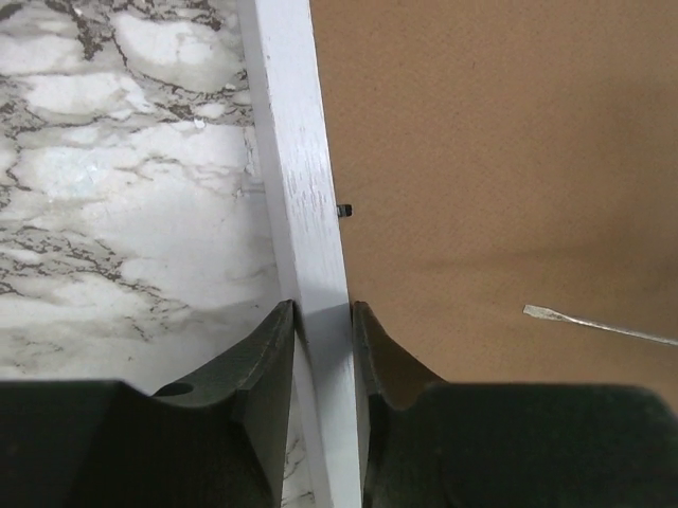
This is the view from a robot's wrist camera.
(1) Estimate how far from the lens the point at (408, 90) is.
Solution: 0.162 m
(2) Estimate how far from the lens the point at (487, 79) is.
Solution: 0.173 m
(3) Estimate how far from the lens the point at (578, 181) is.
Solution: 0.200 m
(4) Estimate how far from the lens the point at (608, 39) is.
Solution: 0.203 m
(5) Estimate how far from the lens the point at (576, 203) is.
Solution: 0.201 m
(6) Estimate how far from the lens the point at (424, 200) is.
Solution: 0.168 m
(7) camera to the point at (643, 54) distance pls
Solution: 0.213 m
